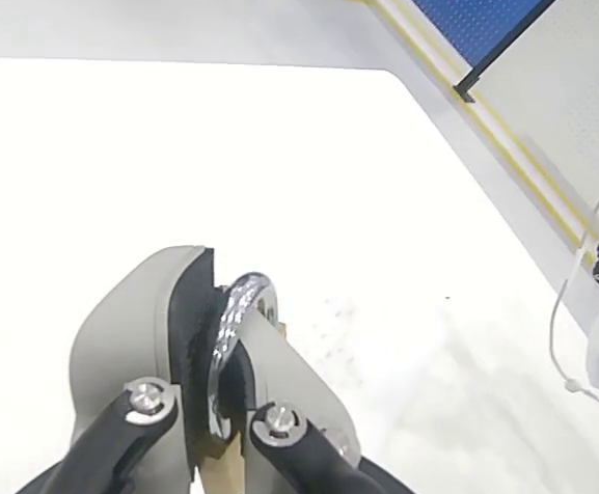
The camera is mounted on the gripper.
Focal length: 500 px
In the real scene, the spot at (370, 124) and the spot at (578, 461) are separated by 44.9 centimetres, point to point.
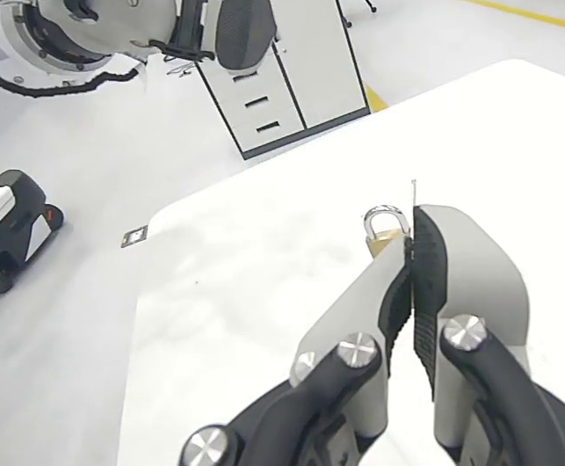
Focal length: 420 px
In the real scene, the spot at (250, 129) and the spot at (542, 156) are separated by 214.6 centimetres, point to point.
